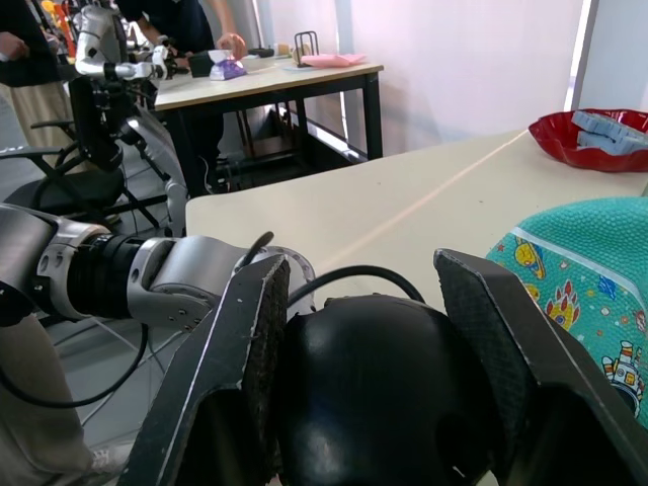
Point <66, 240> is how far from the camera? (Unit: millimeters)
280
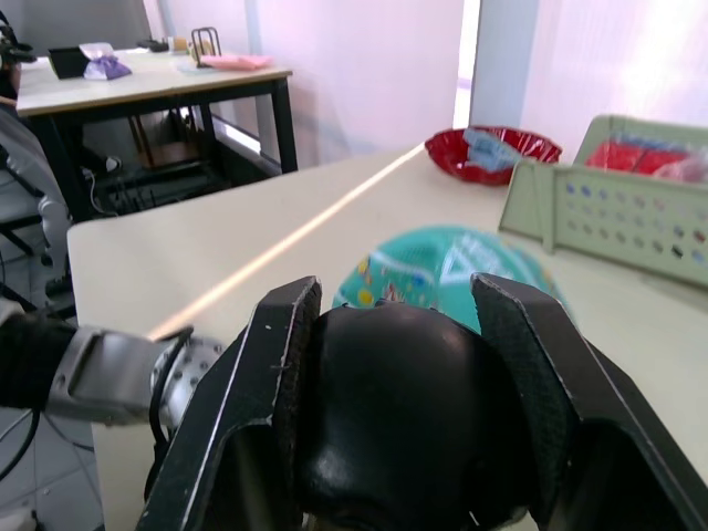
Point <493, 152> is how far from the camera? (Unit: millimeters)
759
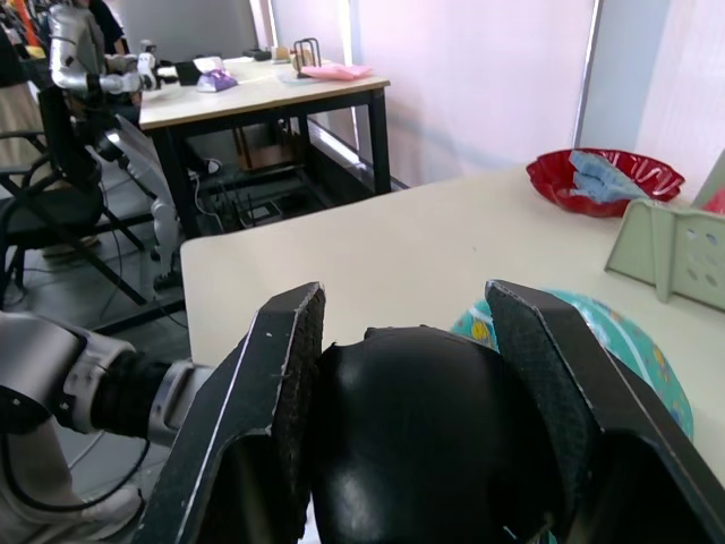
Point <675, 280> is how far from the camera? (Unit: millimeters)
498
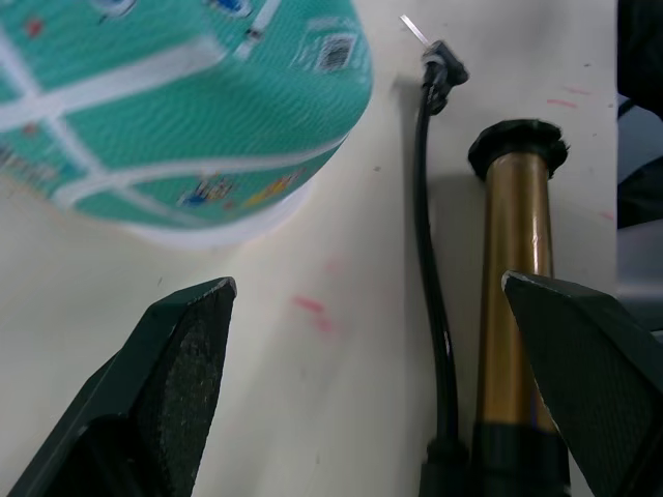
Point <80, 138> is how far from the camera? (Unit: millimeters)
97
